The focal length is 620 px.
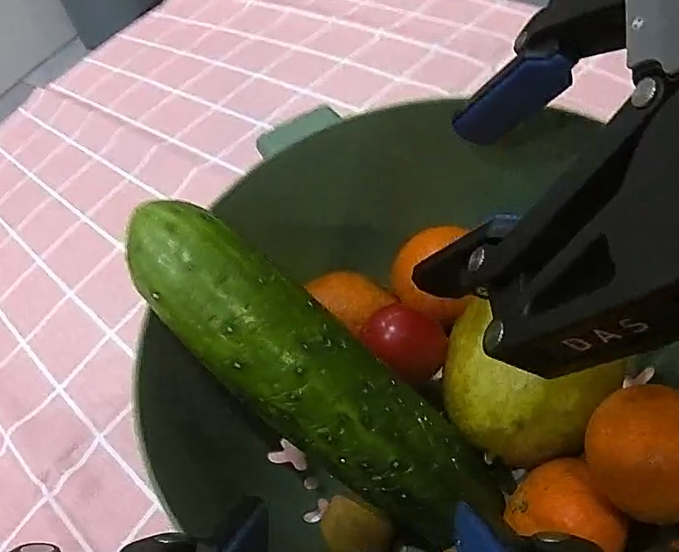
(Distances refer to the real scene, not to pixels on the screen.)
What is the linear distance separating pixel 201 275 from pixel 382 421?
0.210 ft

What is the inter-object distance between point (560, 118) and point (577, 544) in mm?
155

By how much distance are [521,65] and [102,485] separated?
225 mm

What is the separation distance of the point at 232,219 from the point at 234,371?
0.245 feet

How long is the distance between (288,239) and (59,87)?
0.356 meters

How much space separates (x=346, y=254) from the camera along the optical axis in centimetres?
25.1

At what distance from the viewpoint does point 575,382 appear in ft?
0.556

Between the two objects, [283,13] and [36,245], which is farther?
[283,13]

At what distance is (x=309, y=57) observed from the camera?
40.5cm

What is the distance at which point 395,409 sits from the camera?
172 mm

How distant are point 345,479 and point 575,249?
9.9 centimetres

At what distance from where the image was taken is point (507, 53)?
368mm

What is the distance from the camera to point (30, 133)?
1.440 ft

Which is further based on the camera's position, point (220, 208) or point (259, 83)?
point (259, 83)

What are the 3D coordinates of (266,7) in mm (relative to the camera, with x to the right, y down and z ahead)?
(-60, -220, 470)

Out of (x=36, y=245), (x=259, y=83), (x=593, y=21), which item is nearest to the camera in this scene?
(x=593, y=21)

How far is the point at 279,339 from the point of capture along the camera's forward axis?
0.165m

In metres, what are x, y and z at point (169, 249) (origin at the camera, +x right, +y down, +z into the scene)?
(-0.046, -0.008, 0.166)

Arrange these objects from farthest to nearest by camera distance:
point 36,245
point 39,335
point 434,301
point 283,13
point 283,13
point 36,245
point 39,335
point 434,301

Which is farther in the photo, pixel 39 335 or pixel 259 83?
pixel 259 83

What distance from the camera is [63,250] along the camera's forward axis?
339 mm

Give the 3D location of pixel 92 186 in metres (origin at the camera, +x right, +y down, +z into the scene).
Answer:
(-0.155, -0.060, 0.369)

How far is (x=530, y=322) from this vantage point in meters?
0.122
